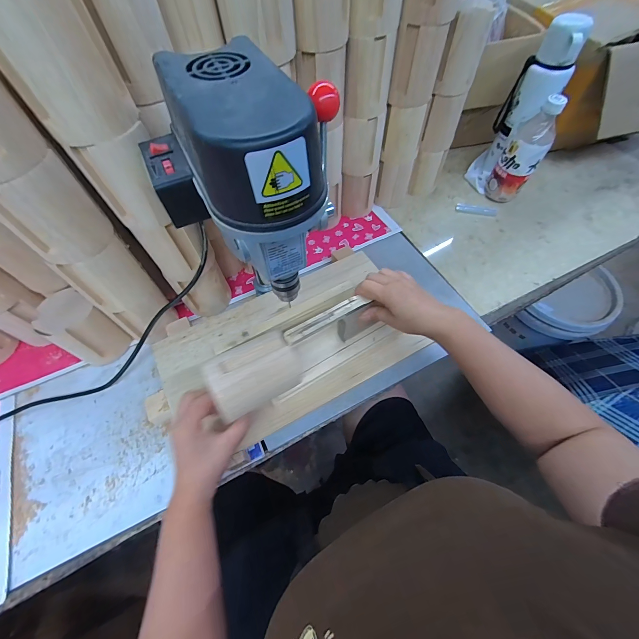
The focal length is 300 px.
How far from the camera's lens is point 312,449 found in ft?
3.401

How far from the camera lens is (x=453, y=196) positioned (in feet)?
2.178

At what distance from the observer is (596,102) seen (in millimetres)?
582

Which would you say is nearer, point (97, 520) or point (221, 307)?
point (97, 520)

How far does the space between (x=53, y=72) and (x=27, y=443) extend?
465 mm

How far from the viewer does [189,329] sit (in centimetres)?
48.0

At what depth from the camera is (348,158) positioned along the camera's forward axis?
1.747ft

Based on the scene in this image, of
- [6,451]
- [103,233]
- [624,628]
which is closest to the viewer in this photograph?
[624,628]

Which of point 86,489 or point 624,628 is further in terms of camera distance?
point 86,489

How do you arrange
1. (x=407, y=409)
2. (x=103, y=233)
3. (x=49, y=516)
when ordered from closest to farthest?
1. (x=103, y=233)
2. (x=49, y=516)
3. (x=407, y=409)

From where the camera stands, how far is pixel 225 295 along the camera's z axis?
0.517 metres

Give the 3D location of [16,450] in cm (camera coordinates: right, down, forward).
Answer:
(-42.3, 18.3, 42.1)

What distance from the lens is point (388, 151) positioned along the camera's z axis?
1.820 ft

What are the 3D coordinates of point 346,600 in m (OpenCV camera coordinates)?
(0.018, 0.189, 0.203)

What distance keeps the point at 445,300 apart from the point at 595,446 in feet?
0.967

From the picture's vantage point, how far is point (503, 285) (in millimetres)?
537

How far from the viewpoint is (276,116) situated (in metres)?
0.183

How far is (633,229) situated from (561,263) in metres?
0.174

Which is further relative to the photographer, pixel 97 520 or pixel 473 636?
pixel 97 520

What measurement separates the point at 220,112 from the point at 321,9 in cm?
28.3

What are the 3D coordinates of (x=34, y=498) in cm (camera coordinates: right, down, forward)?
(-36.9, 23.2, 39.1)

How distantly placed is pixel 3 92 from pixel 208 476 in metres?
0.377

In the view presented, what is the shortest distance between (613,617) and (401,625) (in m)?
0.104
